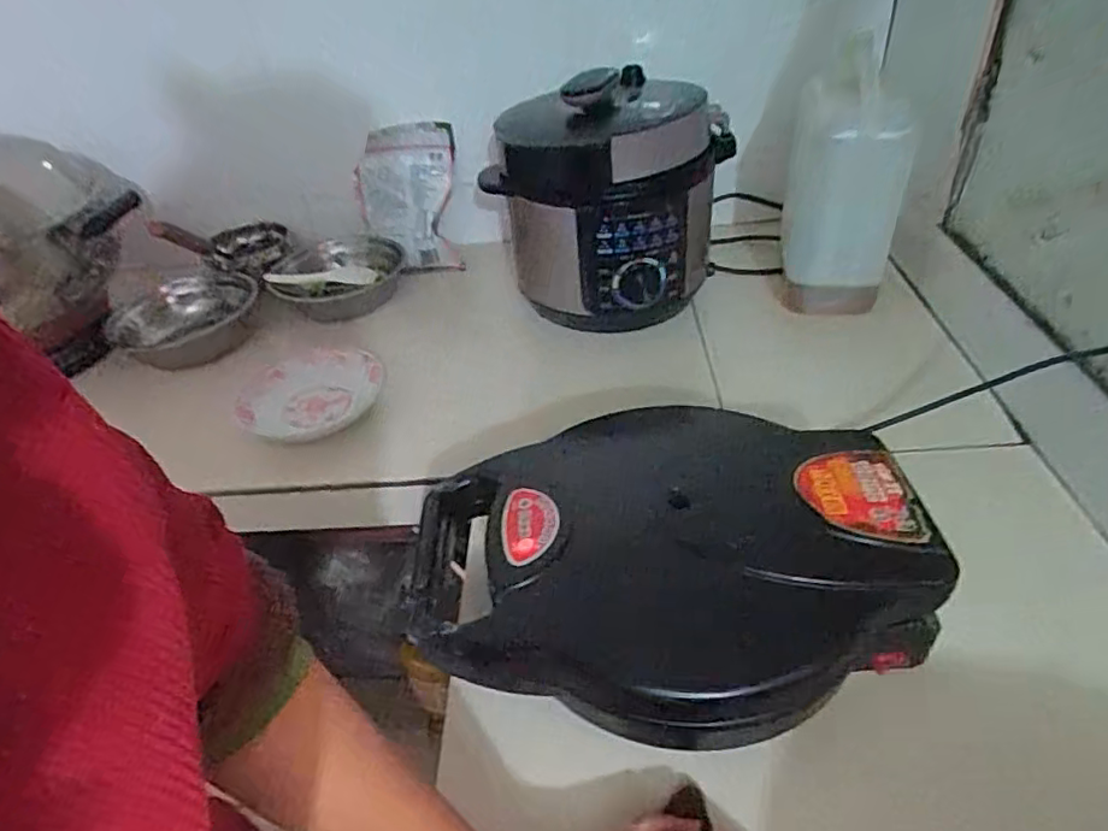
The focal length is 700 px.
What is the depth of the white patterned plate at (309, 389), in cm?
86.1
